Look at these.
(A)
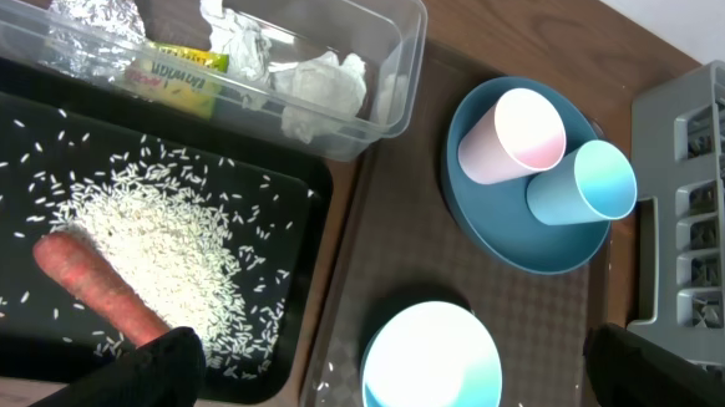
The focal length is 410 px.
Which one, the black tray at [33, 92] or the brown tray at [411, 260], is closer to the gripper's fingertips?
The brown tray
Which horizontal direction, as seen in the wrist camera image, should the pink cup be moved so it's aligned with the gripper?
Left
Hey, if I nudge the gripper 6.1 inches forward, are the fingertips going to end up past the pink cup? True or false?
False
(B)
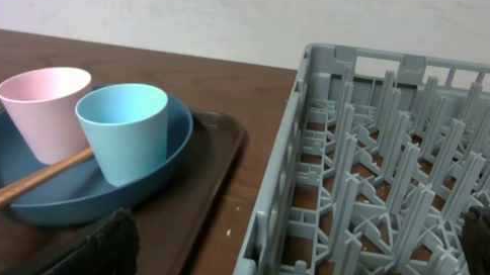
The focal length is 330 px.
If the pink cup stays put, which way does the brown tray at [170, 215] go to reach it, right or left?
Left
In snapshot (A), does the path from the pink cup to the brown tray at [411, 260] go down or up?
Down
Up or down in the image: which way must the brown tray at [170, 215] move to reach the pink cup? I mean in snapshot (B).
Up
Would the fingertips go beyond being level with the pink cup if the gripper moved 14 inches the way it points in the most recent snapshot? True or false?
True
